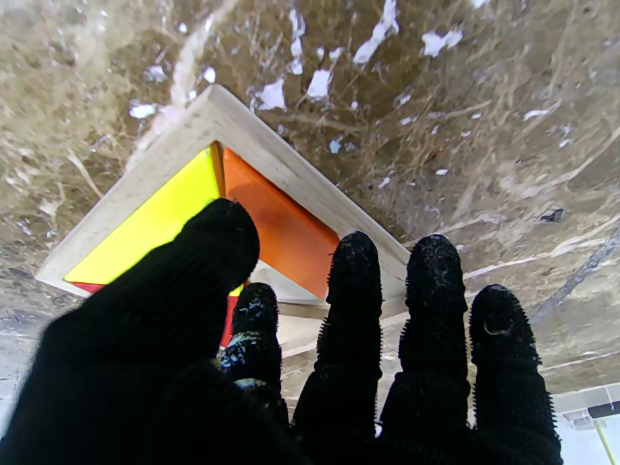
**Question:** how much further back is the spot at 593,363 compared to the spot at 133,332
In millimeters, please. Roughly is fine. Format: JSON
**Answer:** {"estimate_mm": 233}

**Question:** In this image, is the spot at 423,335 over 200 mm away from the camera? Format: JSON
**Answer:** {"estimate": false}

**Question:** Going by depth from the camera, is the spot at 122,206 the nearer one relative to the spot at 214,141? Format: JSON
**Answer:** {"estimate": false}

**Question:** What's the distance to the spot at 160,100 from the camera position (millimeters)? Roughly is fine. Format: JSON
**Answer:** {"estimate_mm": 119}

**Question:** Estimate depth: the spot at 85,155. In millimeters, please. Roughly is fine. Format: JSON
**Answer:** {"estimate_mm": 138}

